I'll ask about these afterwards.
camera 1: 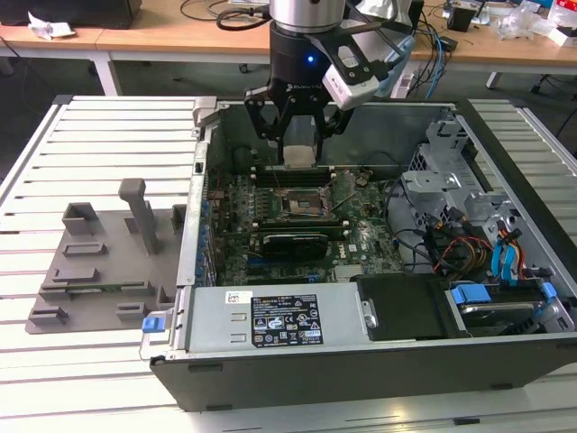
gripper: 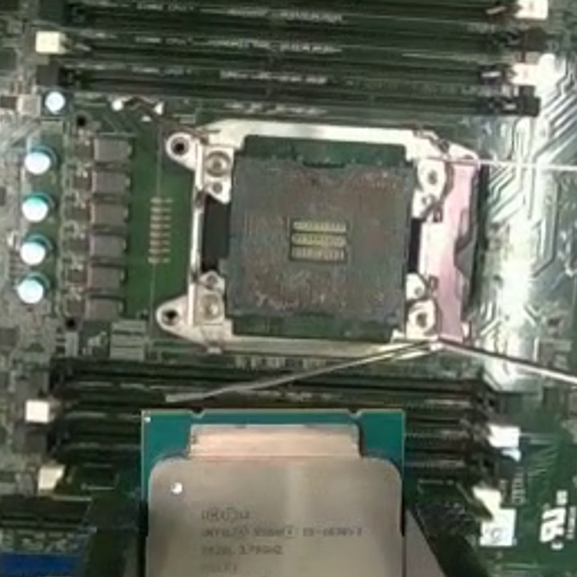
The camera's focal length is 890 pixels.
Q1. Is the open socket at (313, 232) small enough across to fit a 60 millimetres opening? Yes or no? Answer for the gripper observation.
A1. No.

